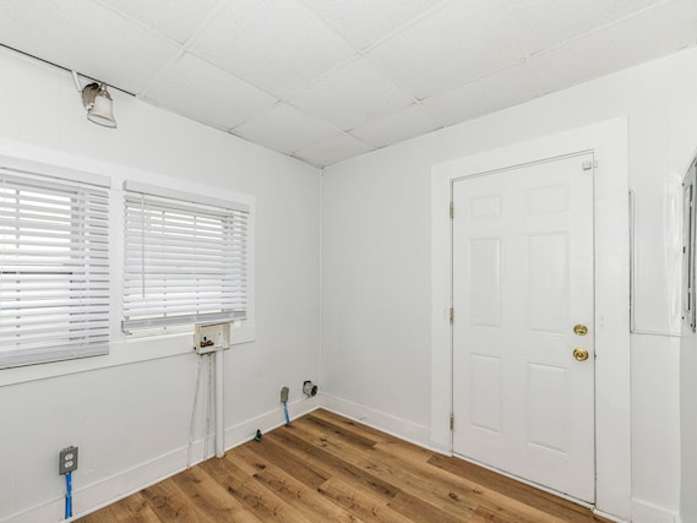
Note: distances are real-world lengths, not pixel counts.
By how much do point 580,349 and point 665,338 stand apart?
0.39 m

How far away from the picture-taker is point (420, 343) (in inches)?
110

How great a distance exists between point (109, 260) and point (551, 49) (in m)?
2.77

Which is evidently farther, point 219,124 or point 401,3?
point 219,124

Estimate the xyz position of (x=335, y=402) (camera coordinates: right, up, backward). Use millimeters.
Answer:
(-141, -1397, -3341)

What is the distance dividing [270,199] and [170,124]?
3.18ft

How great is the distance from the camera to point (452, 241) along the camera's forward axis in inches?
104

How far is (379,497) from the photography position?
211 cm

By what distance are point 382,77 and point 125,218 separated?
1.82 m

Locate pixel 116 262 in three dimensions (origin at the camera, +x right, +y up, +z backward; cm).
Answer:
(-146, -1, -205)

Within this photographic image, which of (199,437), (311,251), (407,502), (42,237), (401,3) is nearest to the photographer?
(401,3)

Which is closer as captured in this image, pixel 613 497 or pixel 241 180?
pixel 613 497

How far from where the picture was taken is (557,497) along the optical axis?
6.96 feet

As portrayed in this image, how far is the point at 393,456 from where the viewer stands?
8.44ft

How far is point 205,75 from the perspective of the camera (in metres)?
1.93

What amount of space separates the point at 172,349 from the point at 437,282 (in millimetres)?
2022

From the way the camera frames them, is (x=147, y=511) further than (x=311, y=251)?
No

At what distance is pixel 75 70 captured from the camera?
1.84 m

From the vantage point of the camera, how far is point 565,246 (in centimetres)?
217

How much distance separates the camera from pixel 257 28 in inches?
62.6

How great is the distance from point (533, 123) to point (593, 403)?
178 centimetres

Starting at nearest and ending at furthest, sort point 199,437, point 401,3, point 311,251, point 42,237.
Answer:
point 401,3, point 42,237, point 199,437, point 311,251

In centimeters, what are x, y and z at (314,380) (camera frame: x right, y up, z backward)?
(-36, -122, -344)
